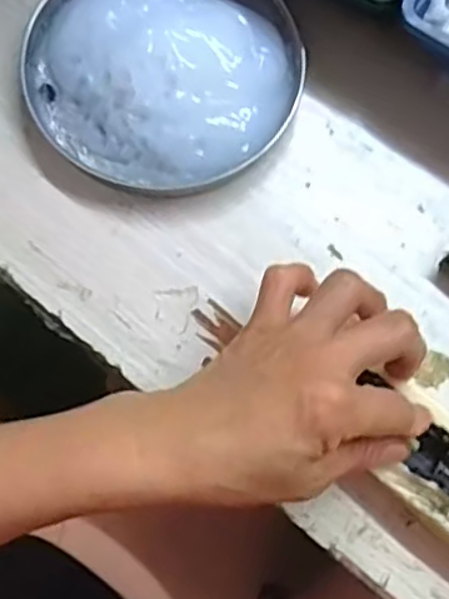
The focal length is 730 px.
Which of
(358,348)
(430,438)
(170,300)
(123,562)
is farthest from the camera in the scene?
(123,562)

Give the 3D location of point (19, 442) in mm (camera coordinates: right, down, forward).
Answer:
(-81, 56, 291)

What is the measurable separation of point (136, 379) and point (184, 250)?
70mm

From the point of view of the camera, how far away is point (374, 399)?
283 mm

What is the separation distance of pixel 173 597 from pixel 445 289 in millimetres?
259

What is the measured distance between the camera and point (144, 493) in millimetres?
276

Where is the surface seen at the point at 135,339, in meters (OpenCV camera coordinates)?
(-0.044, 0.020, 0.362)

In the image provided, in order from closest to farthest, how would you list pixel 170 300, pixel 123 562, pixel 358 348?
pixel 358 348, pixel 170 300, pixel 123 562

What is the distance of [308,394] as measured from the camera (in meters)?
0.28

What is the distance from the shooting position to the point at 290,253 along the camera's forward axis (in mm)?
376

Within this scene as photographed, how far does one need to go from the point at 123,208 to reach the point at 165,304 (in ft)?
0.19

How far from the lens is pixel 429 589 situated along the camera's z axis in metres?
0.33

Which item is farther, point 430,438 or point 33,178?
point 33,178

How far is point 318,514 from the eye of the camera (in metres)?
0.34

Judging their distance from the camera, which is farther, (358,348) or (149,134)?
(149,134)

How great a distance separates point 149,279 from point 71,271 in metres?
0.04

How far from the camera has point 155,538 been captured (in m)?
0.47

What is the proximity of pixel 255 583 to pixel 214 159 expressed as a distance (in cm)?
27.6

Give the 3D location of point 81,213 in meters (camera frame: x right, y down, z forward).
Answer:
(-0.074, -0.045, 0.382)

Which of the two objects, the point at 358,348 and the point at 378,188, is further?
the point at 378,188

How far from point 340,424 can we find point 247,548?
0.759 ft

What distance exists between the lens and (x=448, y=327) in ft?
1.20

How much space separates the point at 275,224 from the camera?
1.244 ft
